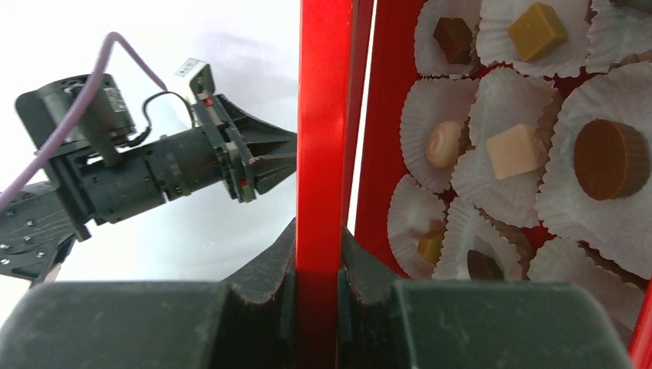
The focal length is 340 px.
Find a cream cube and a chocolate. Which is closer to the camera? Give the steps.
Cream cube: pixel (514, 145), depth ≈ 20.7 cm
Chocolate: pixel (610, 155), depth ≈ 15.8 cm
Depths: 15.8 < 20.7
Closer: chocolate
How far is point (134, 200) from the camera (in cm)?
28.4
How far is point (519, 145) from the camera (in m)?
0.204
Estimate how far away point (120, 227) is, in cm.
54.8
